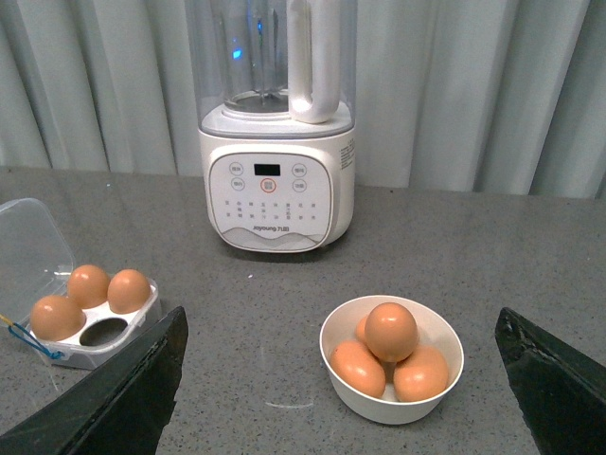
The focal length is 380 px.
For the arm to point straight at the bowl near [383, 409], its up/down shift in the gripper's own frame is 0.19m down.
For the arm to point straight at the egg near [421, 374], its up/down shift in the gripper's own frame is 0.18m down.
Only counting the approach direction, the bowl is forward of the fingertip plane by 0.11m.
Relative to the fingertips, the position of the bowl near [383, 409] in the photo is lower.
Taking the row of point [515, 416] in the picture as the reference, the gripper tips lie above it.
